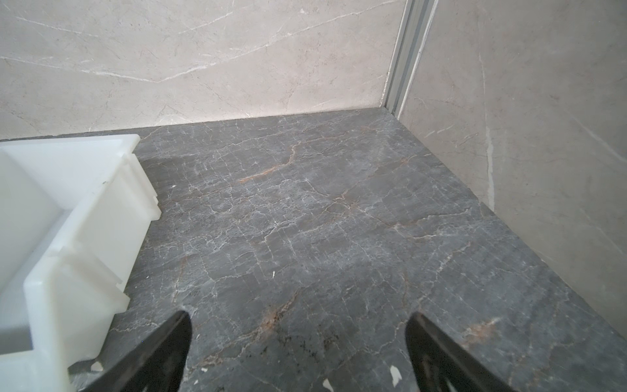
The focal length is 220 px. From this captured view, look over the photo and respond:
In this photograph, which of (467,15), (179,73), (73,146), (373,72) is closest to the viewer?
(73,146)

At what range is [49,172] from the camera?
0.704 feet

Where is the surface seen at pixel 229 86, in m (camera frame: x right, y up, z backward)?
(-0.125, 0.180, -0.387)

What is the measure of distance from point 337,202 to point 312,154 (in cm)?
9.9

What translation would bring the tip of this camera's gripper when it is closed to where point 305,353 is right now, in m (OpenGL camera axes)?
(0.004, -0.057, -0.066)

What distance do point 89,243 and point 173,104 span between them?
0.311 m

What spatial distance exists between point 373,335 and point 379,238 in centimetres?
8.7

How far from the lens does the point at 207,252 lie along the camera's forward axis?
217 mm

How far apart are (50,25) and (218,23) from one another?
0.220 m

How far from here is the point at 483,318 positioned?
0.176m

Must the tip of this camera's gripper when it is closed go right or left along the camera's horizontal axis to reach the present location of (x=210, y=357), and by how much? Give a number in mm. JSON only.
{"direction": "left", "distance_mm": 64}

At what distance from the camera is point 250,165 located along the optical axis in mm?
312

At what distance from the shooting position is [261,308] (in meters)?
0.182

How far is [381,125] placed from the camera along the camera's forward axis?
0.392m

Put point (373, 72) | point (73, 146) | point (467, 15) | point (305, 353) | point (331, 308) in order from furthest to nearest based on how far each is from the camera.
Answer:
point (373, 72) → point (467, 15) → point (73, 146) → point (331, 308) → point (305, 353)

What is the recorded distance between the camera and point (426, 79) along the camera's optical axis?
1.209ft

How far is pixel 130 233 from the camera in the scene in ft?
0.654

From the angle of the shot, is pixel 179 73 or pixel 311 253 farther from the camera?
pixel 179 73

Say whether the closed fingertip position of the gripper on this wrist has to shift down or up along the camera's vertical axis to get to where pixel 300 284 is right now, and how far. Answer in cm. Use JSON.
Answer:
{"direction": "down", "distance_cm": 2.3}

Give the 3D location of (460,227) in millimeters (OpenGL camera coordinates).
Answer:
(173, -33, -238)

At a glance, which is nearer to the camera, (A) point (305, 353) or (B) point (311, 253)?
(A) point (305, 353)

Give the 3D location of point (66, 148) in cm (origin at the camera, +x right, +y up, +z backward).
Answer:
(-21.6, 4.1, -20.3)

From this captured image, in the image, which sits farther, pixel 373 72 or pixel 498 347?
pixel 373 72

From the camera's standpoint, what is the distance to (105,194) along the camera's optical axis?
6.52 inches

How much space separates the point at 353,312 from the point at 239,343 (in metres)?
0.091

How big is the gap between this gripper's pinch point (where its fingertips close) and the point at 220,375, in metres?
0.102

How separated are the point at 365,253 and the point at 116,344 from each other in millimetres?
212
